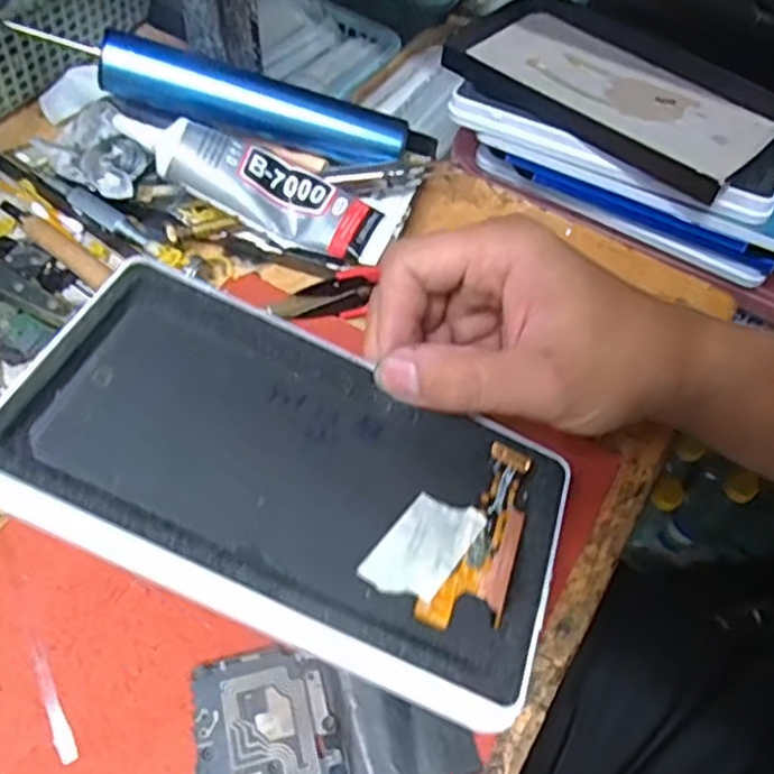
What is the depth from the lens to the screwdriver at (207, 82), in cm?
37.5
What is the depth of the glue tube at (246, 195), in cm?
35.9
